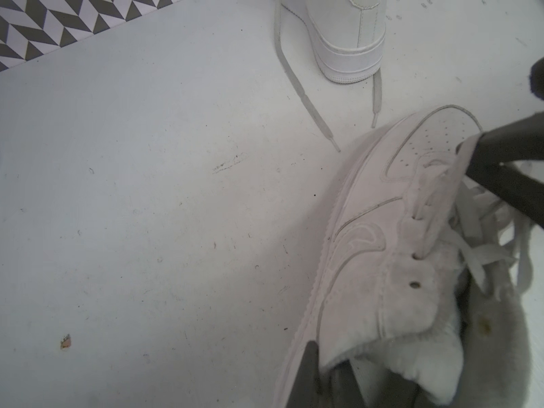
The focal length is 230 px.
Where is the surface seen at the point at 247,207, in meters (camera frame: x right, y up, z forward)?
(-0.023, -0.005, 0.234)

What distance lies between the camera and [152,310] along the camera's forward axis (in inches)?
8.63

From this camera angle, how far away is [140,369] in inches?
8.01

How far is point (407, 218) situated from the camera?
0.101 metres

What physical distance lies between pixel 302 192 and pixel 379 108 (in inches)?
4.96

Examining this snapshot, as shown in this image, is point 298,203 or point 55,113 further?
point 55,113

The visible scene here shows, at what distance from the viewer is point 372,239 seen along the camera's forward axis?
0.338 feet

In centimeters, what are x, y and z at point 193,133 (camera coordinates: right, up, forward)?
(-8.6, 7.4, 28.4)

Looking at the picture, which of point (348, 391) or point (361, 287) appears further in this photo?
point (361, 287)

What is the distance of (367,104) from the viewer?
24.9 centimetres

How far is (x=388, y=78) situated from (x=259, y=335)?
28.9 cm

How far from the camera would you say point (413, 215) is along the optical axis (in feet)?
0.327

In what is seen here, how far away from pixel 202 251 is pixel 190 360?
0.278ft

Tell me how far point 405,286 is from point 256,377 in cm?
15.6

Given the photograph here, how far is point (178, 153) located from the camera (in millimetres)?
277

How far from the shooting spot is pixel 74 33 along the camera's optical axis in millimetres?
401

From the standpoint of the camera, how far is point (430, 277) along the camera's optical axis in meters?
0.077

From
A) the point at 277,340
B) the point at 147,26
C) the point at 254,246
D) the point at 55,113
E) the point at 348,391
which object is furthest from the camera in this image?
the point at 147,26

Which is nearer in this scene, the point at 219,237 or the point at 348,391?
the point at 348,391

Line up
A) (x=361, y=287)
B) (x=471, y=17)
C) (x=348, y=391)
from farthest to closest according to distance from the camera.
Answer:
1. (x=471, y=17)
2. (x=361, y=287)
3. (x=348, y=391)

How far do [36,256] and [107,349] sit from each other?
0.413ft

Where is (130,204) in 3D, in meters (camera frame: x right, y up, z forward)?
(-0.145, -0.002, 0.266)

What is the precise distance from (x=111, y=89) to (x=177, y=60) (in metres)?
0.092
